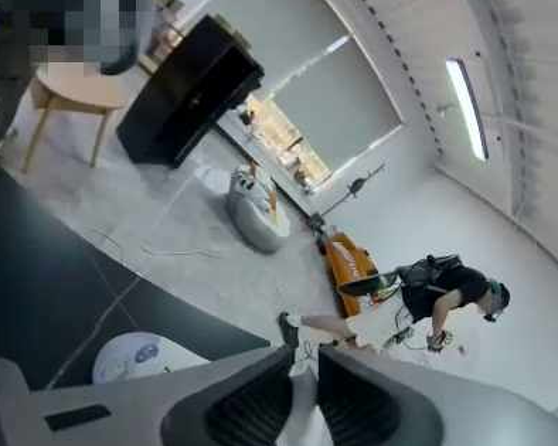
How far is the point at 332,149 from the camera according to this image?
3.54m

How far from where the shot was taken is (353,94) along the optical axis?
3066 millimetres

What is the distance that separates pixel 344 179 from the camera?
3724mm

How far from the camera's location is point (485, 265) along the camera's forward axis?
2000 millimetres

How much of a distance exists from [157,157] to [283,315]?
63.79 inches

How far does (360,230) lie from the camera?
400.2 cm

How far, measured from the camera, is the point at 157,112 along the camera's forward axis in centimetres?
127.9

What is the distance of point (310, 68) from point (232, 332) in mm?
3643

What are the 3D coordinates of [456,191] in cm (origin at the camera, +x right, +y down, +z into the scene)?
(301.3, -60.0, 293.0)

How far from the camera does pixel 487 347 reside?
57.08 inches

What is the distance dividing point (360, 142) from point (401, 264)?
2189mm

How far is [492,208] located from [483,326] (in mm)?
1810

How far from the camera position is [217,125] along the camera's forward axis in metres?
3.16

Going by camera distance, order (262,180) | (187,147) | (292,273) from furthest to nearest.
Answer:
(292,273), (262,180), (187,147)

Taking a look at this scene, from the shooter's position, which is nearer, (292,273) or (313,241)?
(292,273)

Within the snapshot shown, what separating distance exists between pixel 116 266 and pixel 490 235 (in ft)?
11.99

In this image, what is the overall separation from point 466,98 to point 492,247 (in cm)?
197.6

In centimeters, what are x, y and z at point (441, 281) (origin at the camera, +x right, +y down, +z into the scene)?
(96.7, 34.0, 103.4)

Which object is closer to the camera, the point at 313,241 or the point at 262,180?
the point at 262,180

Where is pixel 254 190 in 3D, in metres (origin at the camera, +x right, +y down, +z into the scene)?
(-0.211, -0.275, 1.815)

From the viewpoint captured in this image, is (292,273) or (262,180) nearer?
(262,180)

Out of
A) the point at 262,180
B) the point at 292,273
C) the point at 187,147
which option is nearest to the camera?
the point at 187,147

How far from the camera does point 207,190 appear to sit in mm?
2003
